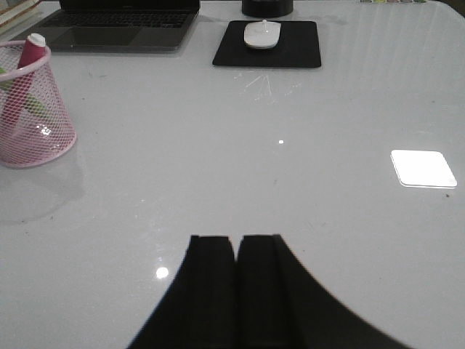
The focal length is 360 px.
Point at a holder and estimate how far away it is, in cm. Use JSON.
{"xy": [32, 123], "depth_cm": 34.6}
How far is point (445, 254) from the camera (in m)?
0.272
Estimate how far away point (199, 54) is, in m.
0.582
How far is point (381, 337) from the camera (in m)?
0.063
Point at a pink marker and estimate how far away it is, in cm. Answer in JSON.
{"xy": [33, 51], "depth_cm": 32.5}
